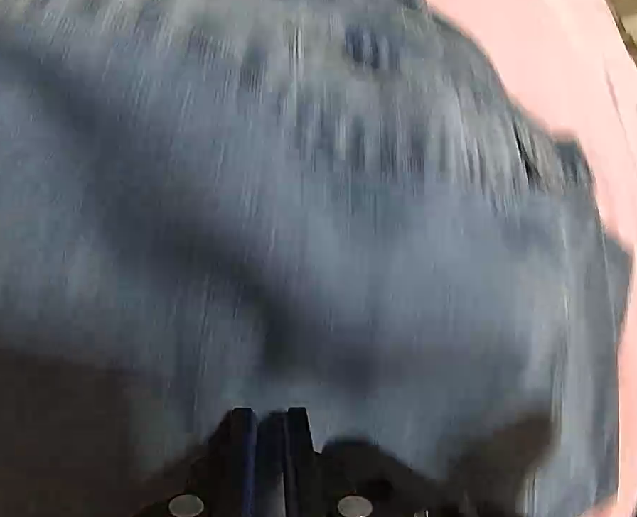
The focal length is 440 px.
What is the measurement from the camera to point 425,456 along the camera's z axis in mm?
134

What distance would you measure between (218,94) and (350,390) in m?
0.099

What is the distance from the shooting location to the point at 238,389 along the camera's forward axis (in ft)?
0.372

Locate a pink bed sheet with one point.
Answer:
[571, 45]

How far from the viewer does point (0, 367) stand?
3.39 inches

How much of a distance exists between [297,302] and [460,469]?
0.087m

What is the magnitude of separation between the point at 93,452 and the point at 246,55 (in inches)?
5.07

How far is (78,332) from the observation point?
0.098m

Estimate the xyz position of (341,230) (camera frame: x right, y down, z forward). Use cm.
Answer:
(0.7, -0.8, 13.2)

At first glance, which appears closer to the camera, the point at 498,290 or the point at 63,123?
the point at 63,123

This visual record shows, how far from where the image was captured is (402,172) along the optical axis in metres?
0.148

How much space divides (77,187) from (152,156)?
23 mm

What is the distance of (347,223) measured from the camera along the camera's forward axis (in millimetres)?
133

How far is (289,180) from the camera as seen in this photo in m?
0.128

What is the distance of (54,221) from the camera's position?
10.2cm

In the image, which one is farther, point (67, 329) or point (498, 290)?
point (498, 290)

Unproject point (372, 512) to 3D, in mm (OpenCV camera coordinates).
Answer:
(11, 44, 67)
